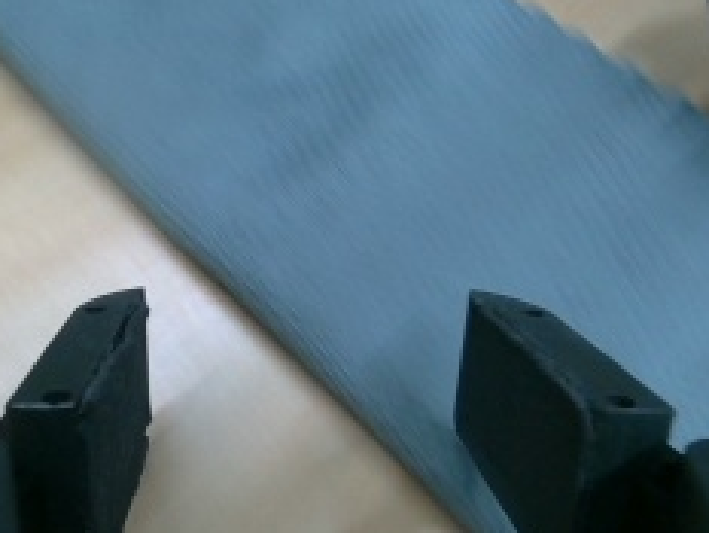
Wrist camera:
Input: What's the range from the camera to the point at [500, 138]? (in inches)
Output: It's about 6.3 in away.
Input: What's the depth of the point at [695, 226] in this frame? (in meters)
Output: Estimated at 0.157 m.
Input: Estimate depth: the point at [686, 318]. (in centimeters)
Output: 12.8 cm or so.
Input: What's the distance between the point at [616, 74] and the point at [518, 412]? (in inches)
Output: My estimate is 5.0 in.
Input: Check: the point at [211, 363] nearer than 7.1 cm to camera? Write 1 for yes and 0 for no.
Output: 0
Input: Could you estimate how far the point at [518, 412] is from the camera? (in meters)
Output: Roughly 0.083 m from the viewpoint.
